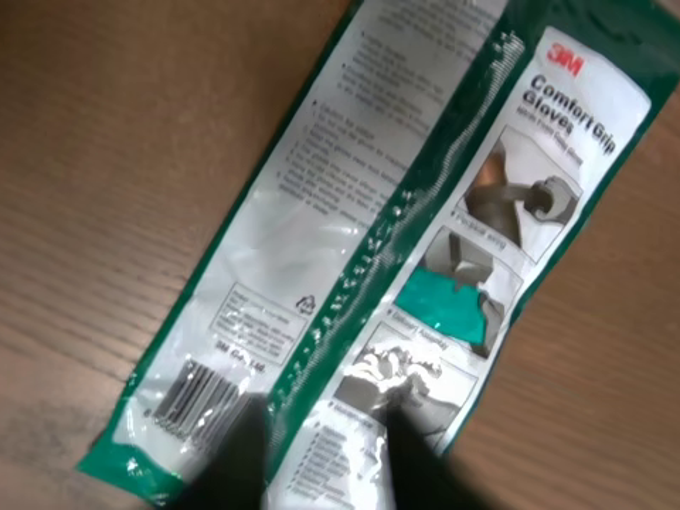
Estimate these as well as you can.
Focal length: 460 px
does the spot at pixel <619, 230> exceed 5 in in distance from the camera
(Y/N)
Y
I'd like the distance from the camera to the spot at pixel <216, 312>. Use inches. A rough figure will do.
Maybe 7 in.
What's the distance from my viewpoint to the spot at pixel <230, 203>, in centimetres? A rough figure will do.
It's 19 cm away.
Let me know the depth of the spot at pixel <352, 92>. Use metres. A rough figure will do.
0.18 m from the camera.
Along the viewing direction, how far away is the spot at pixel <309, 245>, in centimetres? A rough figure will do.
Estimated at 19 cm.
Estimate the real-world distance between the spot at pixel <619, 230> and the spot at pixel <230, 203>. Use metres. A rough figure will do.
Around 0.19 m, point to point.
